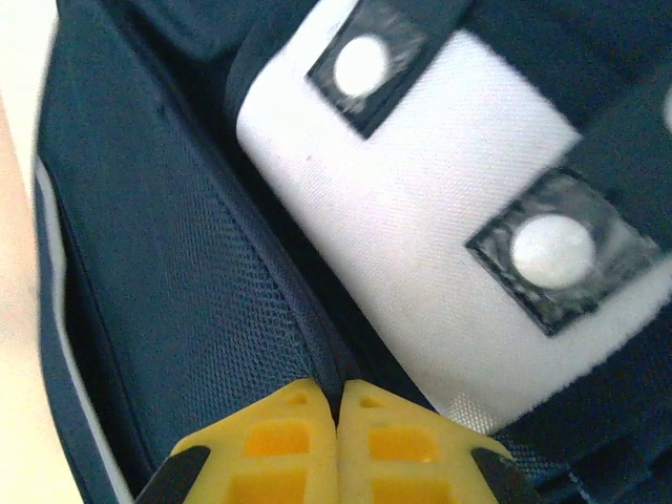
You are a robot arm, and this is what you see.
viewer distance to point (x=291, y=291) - 10.1 centimeters
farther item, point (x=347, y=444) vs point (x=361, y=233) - Point (x=361, y=233)
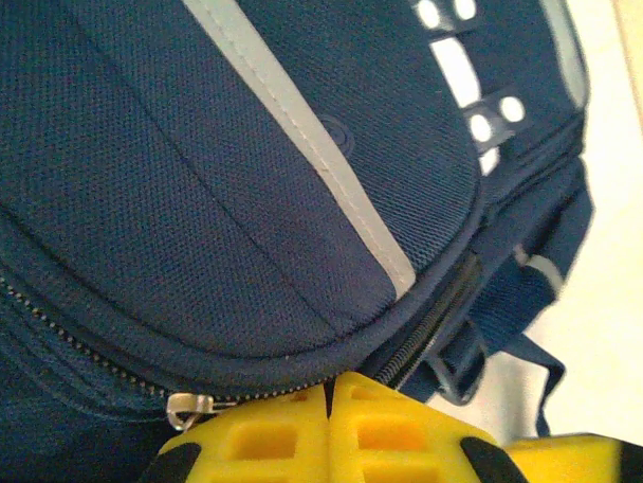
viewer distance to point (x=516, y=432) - 28.6 centimeters
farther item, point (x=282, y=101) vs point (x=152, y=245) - Point (x=282, y=101)
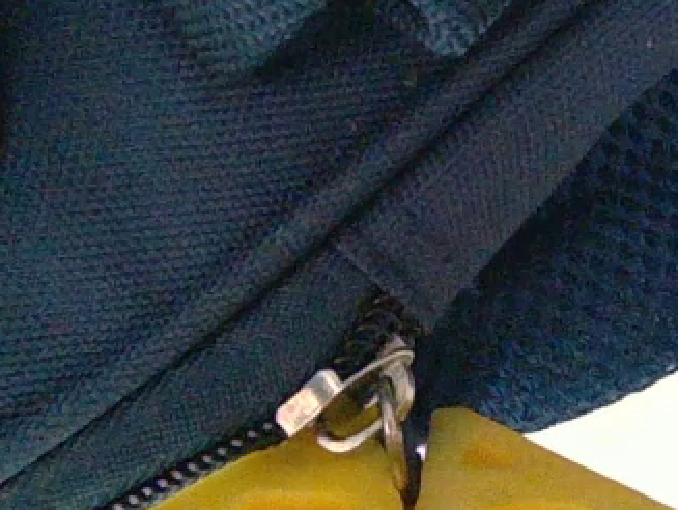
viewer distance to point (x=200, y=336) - 7.9 centimeters
